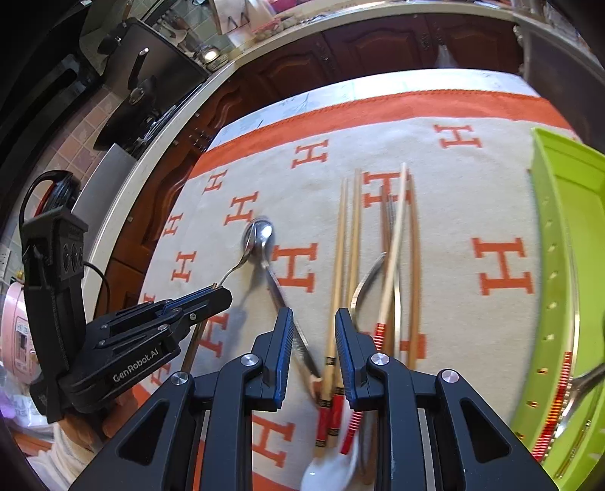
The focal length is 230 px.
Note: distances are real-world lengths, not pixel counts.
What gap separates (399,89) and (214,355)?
16.56 inches

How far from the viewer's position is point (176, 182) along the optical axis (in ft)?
1.636

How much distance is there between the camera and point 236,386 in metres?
0.064

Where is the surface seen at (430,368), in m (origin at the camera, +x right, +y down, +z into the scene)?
(0.076, 0.070, 0.123)

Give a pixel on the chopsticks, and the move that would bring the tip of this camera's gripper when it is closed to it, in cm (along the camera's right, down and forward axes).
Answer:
(338, 264), offset (1.9, -3.3, 5.0)

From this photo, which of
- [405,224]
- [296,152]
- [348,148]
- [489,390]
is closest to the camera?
[489,390]

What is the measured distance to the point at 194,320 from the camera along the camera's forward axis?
144 millimetres

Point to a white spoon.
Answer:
[333, 472]

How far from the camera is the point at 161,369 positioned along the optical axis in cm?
22.3

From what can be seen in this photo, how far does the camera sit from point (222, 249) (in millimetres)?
255

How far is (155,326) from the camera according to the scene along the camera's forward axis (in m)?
0.115

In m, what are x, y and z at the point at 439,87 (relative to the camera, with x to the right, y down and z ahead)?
(0.187, -0.254, 0.232)

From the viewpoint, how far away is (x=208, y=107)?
558mm

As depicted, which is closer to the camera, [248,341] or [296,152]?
[248,341]

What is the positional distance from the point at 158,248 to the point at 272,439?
351 millimetres

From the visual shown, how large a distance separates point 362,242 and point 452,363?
0.375ft

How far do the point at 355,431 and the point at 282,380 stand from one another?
8.2cm

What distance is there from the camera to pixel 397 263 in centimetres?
16.1

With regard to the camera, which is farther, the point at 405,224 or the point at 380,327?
the point at 405,224
